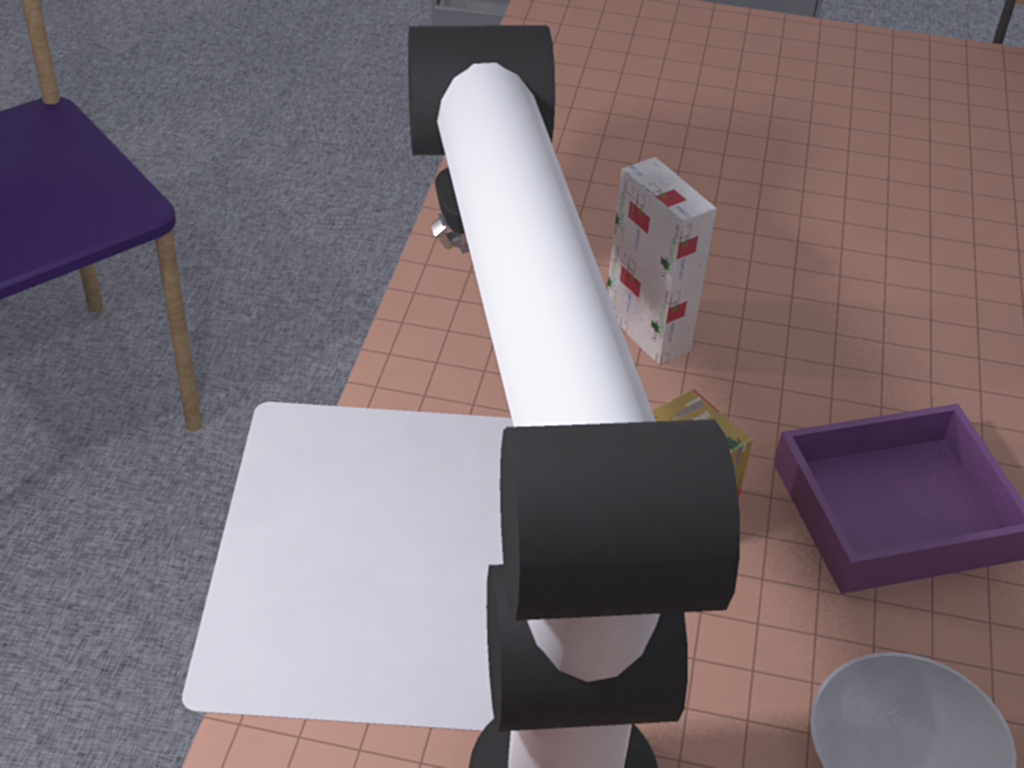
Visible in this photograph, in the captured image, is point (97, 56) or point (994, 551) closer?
point (994, 551)

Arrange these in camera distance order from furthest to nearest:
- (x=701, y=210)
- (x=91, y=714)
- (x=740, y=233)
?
(x=91, y=714) > (x=740, y=233) > (x=701, y=210)

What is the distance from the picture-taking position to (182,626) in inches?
85.35

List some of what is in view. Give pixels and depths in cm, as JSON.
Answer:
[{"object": "box", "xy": [659, 258], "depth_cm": 131.2}]

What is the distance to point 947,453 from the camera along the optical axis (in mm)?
1310

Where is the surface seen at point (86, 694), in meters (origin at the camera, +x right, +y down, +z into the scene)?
(-0.623, 0.454, 2.074)

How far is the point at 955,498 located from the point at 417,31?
0.625 m

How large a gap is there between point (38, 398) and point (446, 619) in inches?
61.77

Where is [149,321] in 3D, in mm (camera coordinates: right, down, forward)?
(-680, -117, 2659)

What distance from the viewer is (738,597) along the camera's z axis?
1.183 metres

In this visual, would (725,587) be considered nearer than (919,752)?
Yes

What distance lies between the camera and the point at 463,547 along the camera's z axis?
1.207 m

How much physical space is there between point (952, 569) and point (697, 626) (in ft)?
0.761

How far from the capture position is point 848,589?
1.188 m

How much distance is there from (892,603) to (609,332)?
472mm

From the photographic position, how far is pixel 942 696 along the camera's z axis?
1.098m

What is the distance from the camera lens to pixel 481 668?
1.120 meters

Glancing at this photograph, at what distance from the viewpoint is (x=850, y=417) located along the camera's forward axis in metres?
1.342
